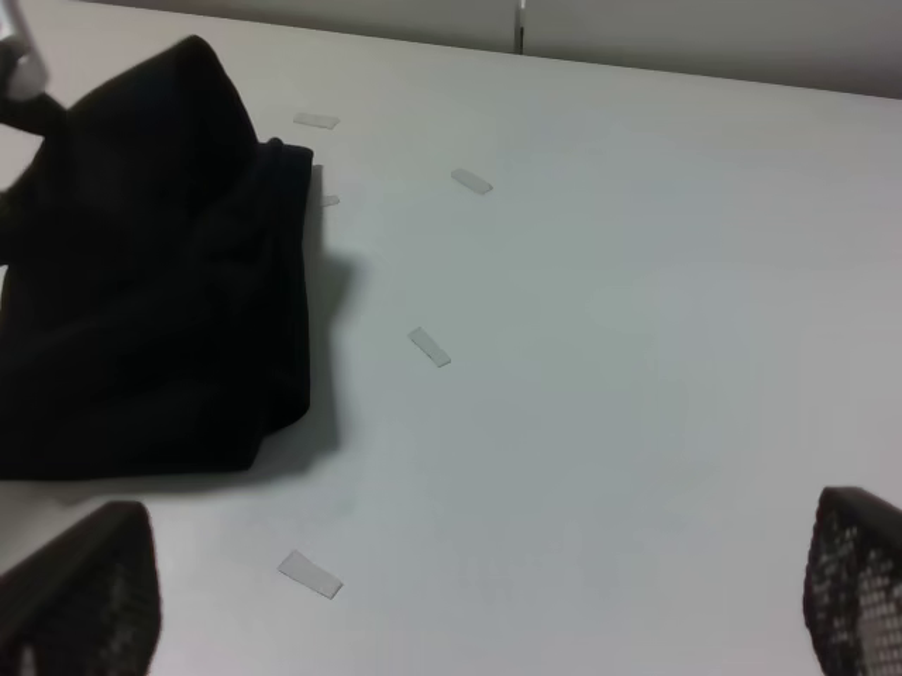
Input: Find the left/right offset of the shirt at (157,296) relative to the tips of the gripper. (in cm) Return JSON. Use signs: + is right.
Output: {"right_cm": -13.9}
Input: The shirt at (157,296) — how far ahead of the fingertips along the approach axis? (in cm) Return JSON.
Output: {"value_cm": 27.6}
